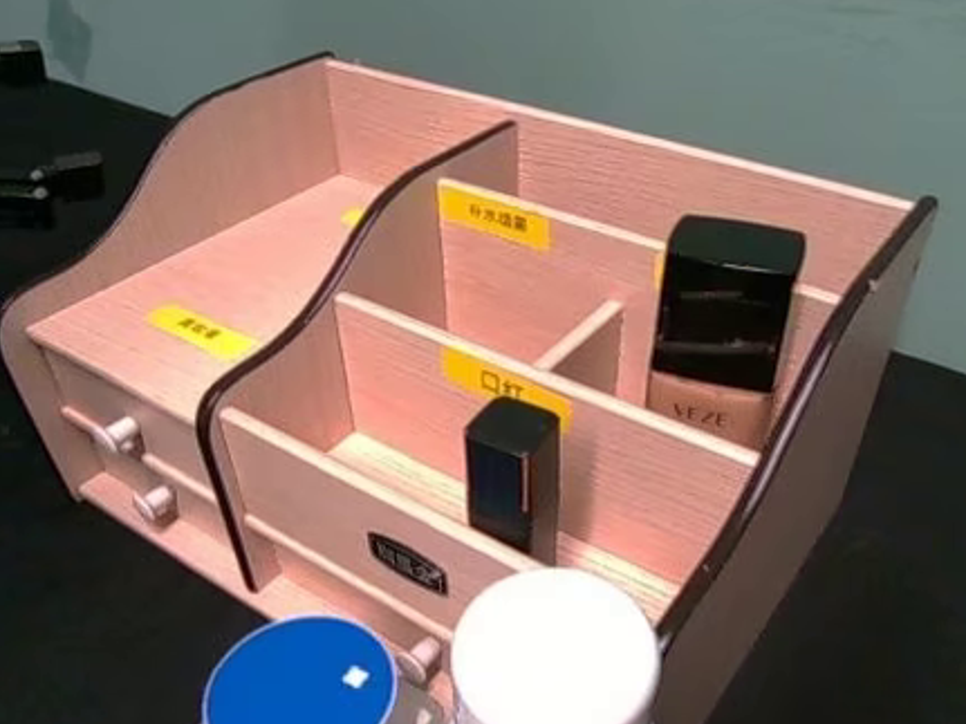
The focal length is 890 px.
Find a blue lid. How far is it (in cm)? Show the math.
Location: (301, 689)
Edge pixels: (205, 695), (393, 695)
Span in pixels = 393 - 205 = 188 px
Actual span ≈ 5.3 cm
Depth = focal length × actual span / span in pixels = 890 × 5.3 / 188 = 25.1 cm
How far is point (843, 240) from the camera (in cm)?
30.5
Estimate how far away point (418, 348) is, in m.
0.293
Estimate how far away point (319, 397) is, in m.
0.319
